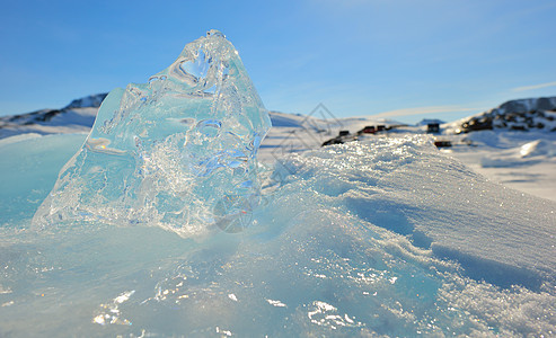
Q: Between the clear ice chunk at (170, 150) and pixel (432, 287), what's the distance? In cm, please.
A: 59.8 cm
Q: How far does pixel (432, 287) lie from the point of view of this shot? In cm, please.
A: 72.7 cm
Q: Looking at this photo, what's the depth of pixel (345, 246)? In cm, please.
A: 74.8 cm
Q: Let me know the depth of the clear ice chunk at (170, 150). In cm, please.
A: 80.5 cm
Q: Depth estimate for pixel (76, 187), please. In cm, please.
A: 80.1 cm
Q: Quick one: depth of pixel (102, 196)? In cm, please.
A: 80.1 cm
